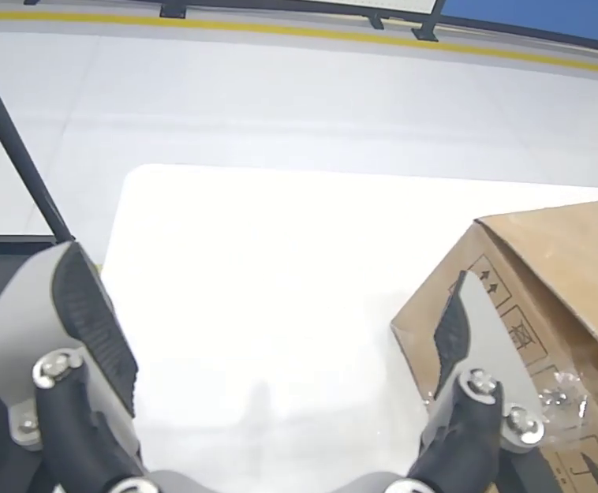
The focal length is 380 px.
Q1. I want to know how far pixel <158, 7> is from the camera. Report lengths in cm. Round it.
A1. 210 cm

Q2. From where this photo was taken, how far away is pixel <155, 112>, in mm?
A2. 1548 mm

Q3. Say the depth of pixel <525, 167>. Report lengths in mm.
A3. 1730 mm

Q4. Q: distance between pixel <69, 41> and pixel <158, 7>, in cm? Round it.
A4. 58 cm

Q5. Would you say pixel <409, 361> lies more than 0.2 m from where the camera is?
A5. yes

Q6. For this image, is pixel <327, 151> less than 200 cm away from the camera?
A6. yes

